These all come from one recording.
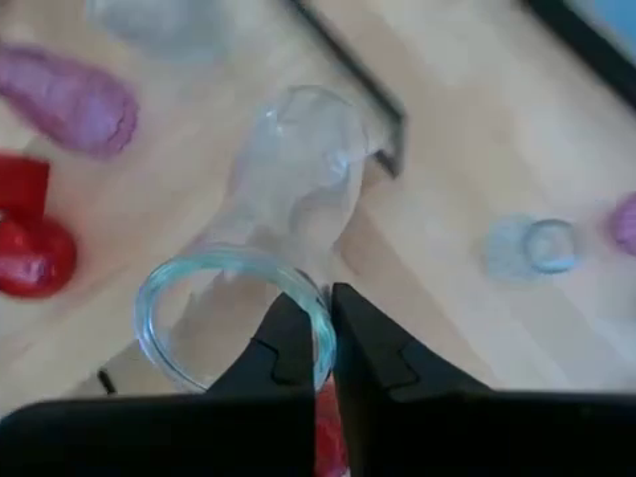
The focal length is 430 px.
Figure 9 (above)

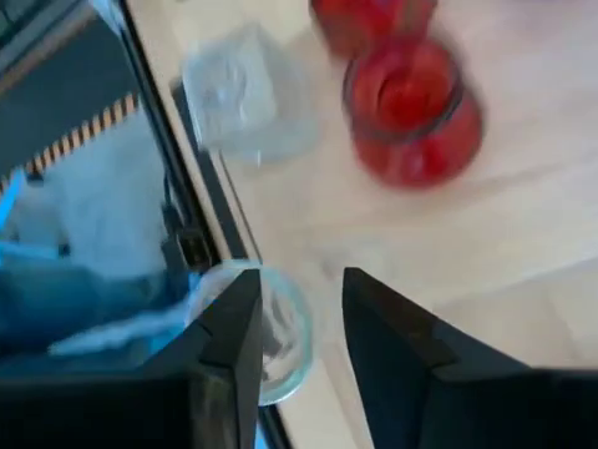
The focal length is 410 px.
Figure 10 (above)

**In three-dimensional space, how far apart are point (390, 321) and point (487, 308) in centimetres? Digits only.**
34

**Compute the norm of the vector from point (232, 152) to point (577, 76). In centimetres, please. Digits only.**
19

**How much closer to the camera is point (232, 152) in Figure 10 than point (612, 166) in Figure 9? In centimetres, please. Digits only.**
17

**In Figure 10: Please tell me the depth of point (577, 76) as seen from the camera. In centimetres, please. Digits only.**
22

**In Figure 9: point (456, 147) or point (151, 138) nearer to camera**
point (151, 138)

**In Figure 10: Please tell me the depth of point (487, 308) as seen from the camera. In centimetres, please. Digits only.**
37

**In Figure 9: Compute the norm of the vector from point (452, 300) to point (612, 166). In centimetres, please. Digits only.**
19

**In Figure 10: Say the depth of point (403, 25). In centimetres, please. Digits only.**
21

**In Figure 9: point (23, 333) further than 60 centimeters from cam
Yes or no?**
no

